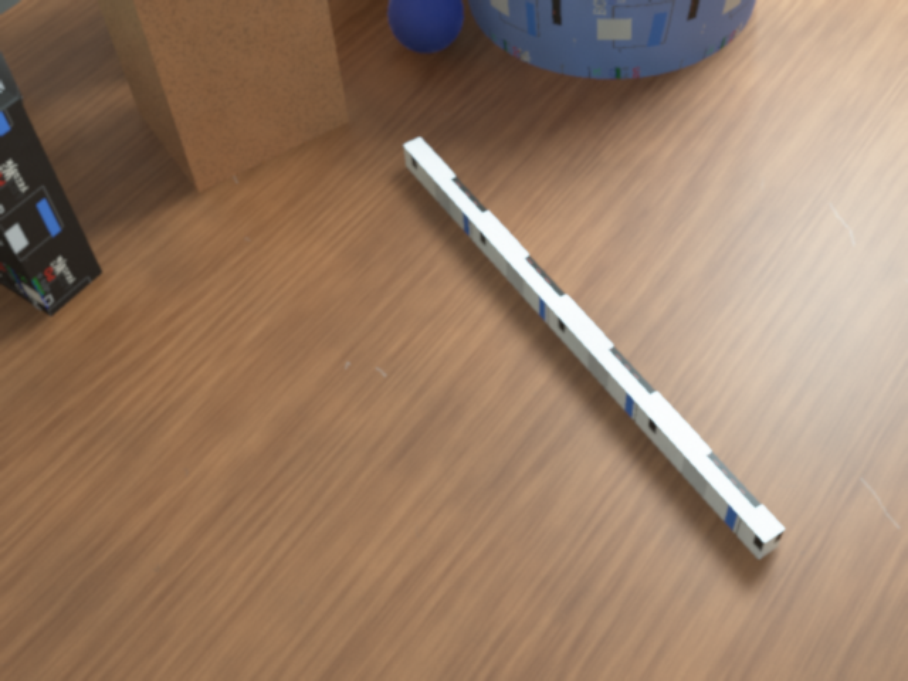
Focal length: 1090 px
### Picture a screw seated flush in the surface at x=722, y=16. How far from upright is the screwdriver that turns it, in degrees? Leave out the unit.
84

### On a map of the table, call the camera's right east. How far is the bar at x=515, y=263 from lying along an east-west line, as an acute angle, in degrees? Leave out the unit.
58

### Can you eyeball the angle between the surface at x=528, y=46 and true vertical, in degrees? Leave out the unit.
7

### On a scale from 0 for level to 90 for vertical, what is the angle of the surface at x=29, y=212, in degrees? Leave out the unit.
90

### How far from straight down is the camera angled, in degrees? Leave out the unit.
38

